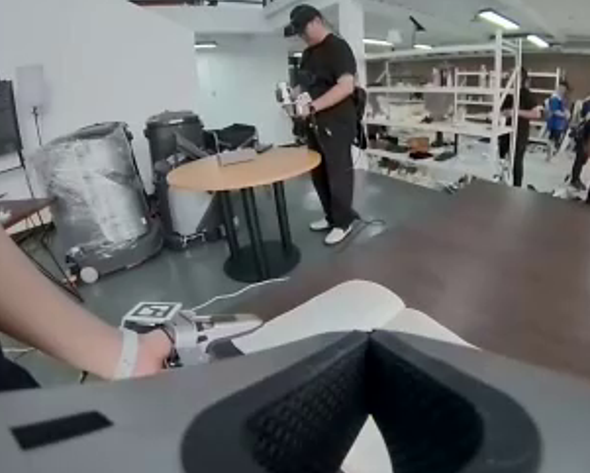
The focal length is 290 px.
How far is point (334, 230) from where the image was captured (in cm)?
237.6

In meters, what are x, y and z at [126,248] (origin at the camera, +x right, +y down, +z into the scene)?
(-1.327, 0.119, 2.299)

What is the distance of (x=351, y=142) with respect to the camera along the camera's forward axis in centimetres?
198.4

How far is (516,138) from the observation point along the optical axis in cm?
261.6

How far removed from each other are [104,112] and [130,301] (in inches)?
86.06

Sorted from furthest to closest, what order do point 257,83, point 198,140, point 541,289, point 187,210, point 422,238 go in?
point 257,83, point 198,140, point 187,210, point 422,238, point 541,289

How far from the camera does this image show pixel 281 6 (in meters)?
4.172

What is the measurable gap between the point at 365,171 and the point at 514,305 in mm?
3795

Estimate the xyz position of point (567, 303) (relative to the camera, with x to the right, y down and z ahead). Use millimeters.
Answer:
(538, 163, 442)

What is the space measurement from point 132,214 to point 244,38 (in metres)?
5.331

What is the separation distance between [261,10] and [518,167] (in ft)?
17.207

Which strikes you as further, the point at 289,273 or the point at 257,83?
the point at 257,83

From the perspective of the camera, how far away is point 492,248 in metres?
0.667

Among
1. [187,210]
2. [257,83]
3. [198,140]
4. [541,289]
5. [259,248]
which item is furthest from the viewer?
[257,83]

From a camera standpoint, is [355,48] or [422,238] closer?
[422,238]

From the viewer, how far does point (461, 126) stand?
2.701m

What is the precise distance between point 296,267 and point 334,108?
3.744 feet

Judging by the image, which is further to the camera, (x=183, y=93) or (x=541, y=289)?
(x=183, y=93)

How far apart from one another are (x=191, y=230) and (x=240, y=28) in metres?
4.257

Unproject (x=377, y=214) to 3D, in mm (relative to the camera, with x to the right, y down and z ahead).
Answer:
(783, -198, 2748)

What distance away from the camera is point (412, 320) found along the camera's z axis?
47.9 centimetres

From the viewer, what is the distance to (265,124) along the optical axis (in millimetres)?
6731

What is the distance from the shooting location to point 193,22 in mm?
4257
